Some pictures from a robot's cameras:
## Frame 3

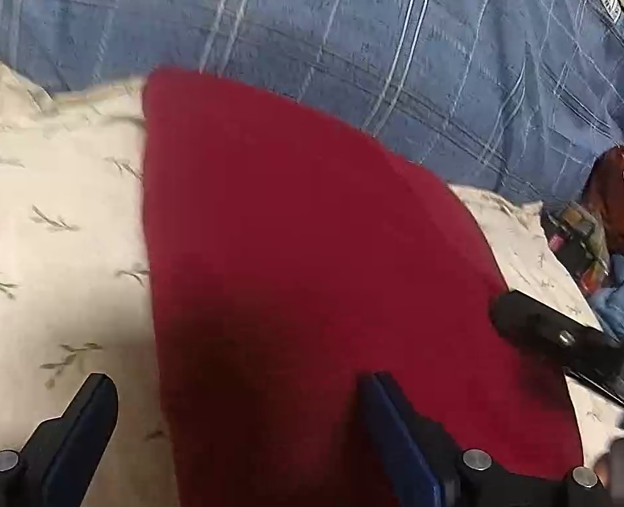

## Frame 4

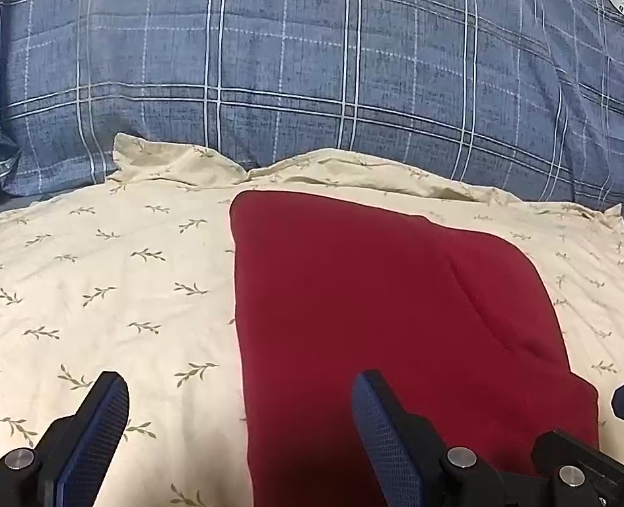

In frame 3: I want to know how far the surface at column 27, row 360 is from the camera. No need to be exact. approximately 12 cm
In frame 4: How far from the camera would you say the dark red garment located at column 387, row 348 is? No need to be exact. approximately 18 cm
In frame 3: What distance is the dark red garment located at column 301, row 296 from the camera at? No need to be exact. approximately 14 cm
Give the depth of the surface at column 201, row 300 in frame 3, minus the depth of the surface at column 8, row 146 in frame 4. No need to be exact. -23 cm
